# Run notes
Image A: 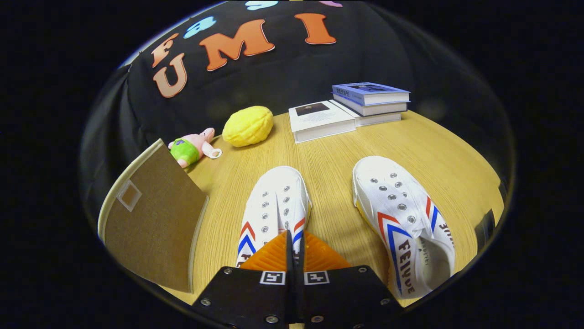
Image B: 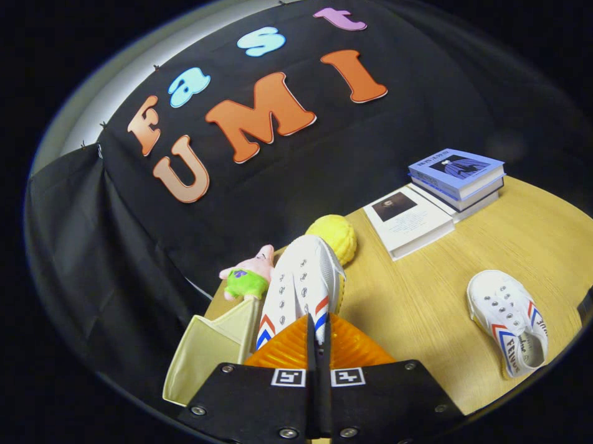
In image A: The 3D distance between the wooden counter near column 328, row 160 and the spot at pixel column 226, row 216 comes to 8.8 inches.
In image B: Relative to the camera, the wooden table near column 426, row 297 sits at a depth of 10.6 inches.
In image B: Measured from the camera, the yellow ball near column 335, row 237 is 18.0 inches away.
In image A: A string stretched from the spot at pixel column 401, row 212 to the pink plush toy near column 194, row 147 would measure 22.4 inches.
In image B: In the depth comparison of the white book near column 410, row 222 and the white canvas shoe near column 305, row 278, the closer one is the white canvas shoe.
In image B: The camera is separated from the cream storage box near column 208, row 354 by 10.6 inches.
